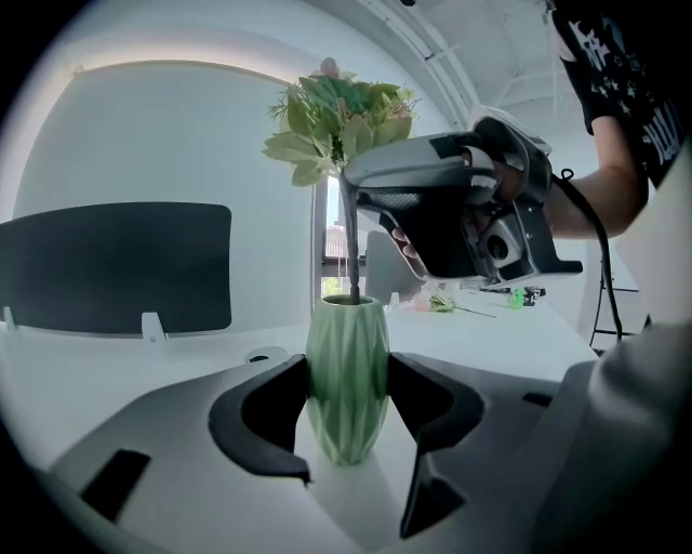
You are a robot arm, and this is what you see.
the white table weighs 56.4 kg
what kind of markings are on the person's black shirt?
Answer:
it has white stars and other white printed designs on it.
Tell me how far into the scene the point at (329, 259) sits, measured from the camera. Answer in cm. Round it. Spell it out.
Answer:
seventy-five centimetres
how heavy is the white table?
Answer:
the white table weighs 56.4 kg.
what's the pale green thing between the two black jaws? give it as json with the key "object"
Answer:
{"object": "vase"}
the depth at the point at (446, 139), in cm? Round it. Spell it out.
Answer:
seven centimetres
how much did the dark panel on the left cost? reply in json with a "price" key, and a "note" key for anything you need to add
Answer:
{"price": null, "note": "can't tell the price from a photo"}
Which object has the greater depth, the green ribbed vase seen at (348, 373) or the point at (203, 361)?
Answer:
the point at (203, 361)
